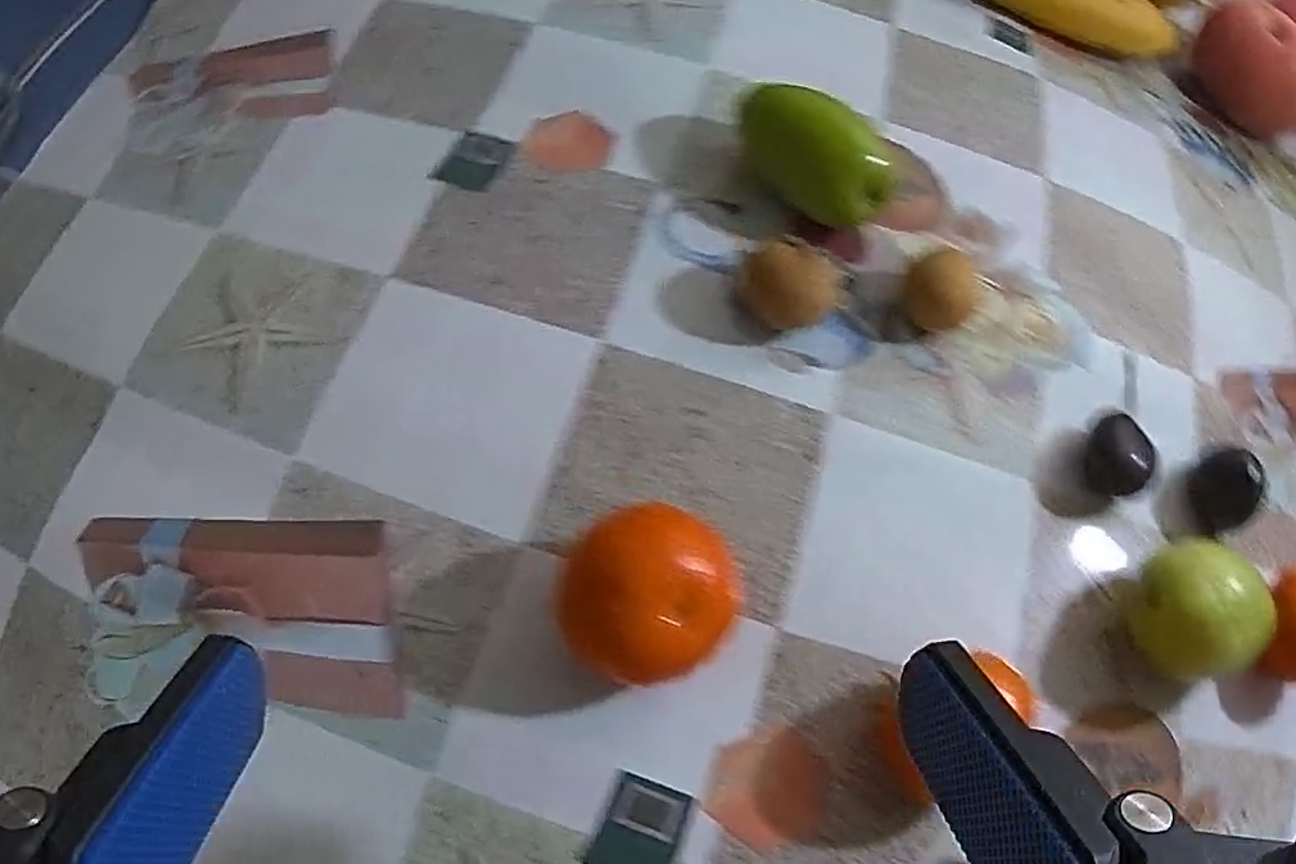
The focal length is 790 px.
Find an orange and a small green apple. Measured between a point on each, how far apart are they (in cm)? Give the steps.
Orange: pixel (650, 584), depth ≈ 15.5 cm
Small green apple: pixel (1200, 613), depth ≈ 14.9 cm
Offset in the image plane ≈ 14.5 cm
Depth offset = 15.5 − 14.9 = 0.6 cm
Distance = √(offset in the image plane² + depth offset²) = √(14.5² + 0.6²) = 14.5 cm
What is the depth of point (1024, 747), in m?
0.076
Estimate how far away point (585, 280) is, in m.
0.227
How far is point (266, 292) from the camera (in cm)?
22.6
